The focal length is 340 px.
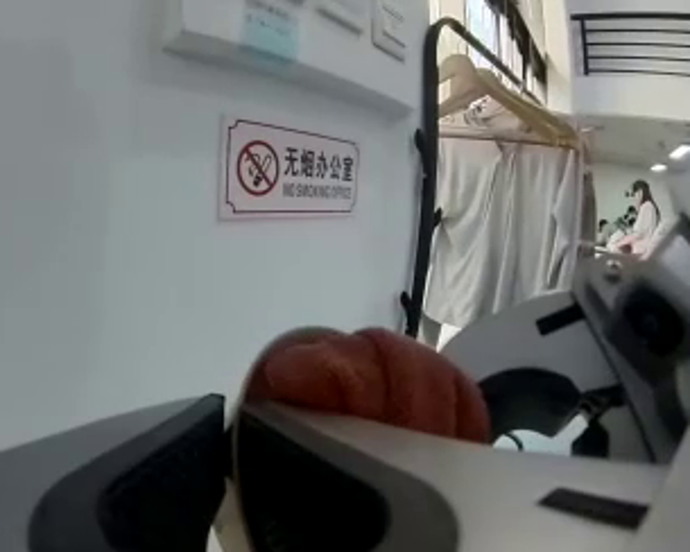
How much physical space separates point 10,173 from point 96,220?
87mm

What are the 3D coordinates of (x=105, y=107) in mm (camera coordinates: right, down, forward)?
(-199, -148, 221)

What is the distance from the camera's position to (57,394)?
245 millimetres

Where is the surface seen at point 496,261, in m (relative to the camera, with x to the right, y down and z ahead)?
(0.391, -0.032, 0.913)

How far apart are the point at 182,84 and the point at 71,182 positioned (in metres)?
0.148

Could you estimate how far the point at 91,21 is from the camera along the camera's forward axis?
186mm

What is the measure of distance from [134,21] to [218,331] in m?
0.349

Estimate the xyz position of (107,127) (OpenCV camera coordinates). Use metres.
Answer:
(-0.199, -0.131, 0.228)

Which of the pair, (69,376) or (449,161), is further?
(449,161)

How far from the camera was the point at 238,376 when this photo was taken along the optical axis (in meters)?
0.431

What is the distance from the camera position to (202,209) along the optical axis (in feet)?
1.082

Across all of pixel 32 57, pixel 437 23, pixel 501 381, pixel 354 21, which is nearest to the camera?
pixel 501 381

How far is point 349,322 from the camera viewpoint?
0.602 m

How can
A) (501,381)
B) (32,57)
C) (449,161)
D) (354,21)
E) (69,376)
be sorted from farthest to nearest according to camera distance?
(449,161), (354,21), (69,376), (32,57), (501,381)

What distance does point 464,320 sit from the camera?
101.1cm

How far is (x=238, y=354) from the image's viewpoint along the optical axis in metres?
0.421

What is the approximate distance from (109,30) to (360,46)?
313 millimetres

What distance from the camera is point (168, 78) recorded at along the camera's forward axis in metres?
0.261

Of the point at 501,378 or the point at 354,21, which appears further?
the point at 354,21

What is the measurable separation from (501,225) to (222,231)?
2.492 feet

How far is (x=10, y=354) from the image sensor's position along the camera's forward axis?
0.201 metres

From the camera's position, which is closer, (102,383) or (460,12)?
(102,383)

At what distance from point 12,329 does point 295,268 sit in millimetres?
344
